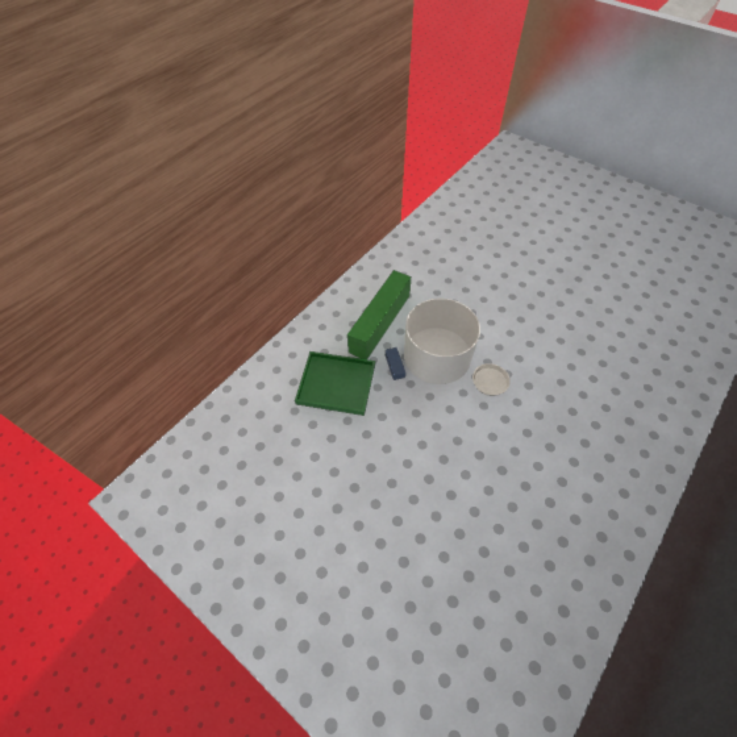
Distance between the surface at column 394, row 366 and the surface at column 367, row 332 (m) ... 0.071
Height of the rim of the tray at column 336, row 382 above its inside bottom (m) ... 0.010
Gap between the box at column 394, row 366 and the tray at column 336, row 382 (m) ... 0.021
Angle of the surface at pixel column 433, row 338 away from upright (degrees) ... 90
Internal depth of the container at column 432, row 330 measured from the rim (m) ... 0.075
